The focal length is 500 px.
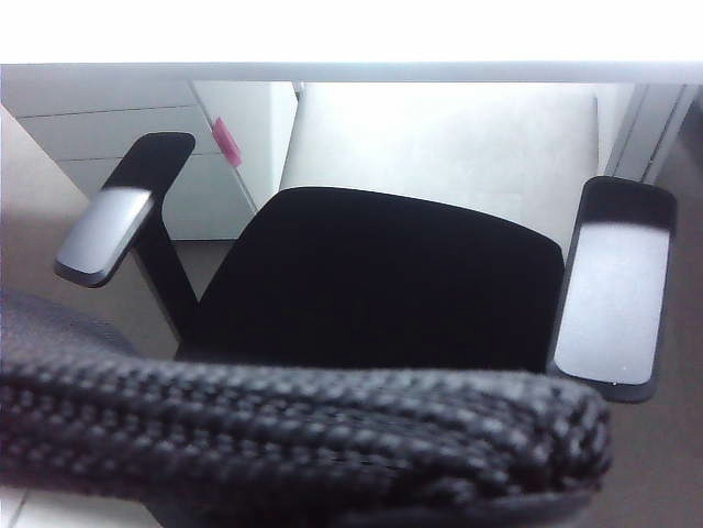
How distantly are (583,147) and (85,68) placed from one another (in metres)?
1.24

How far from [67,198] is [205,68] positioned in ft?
4.38

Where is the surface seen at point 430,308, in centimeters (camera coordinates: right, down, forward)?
(9.6, 6.1, 66.1)

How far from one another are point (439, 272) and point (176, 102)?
614 millimetres

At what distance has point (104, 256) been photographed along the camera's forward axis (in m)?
0.57

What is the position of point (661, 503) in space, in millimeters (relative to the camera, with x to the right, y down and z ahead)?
(581, 460, 955)

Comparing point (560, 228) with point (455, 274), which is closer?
point (455, 274)

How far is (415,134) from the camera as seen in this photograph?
4.944ft

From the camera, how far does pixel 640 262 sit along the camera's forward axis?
1.585ft

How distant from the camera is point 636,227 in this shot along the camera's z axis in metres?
0.51

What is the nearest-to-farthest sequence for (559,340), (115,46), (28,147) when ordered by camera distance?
(559,340) → (115,46) → (28,147)

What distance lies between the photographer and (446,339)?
0.64m

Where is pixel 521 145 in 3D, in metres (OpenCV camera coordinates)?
(0.464, -0.331, 1.422)

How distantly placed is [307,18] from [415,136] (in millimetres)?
980

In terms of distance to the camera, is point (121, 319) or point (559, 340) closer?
point (559, 340)

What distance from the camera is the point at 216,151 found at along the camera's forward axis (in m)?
1.06

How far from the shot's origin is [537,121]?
1466mm

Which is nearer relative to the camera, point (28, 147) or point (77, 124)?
point (77, 124)

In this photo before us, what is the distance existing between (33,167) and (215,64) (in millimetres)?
1557

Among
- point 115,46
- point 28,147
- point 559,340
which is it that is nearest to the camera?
point 559,340

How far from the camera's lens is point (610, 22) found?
475mm

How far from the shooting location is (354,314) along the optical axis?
2.220 feet

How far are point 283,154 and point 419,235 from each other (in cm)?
90.1
